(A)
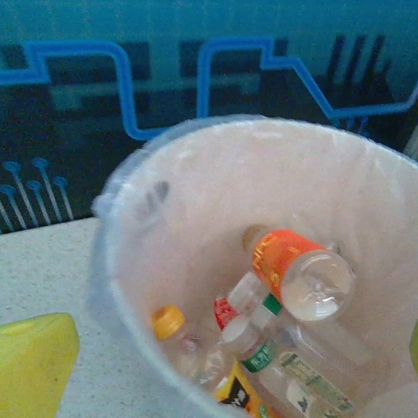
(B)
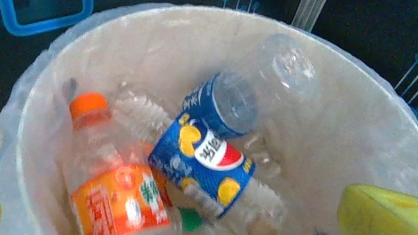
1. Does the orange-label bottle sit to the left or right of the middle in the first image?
Right.
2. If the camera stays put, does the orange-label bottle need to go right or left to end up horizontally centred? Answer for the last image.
Right.
